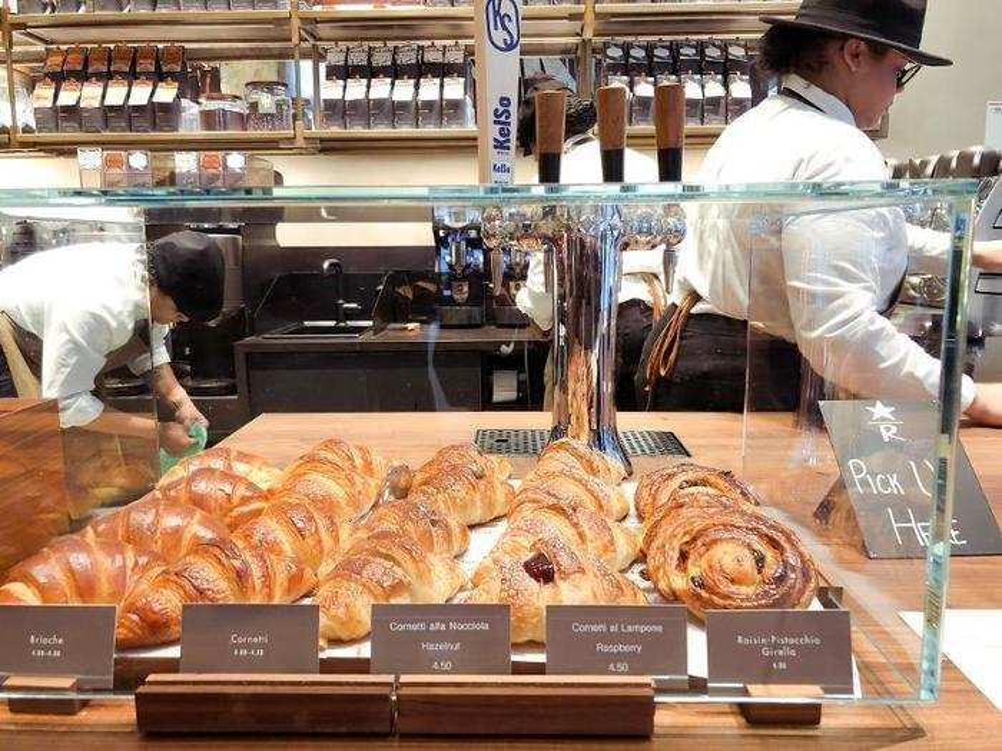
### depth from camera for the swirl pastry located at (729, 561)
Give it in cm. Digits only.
83.3

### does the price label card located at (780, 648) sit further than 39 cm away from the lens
yes

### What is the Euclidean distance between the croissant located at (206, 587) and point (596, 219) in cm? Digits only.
47.1

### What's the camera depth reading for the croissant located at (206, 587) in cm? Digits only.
82.7

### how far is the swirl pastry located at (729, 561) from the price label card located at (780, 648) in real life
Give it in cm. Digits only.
7.3

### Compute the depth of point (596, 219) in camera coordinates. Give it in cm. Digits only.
109.0

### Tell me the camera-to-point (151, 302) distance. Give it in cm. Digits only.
107.7

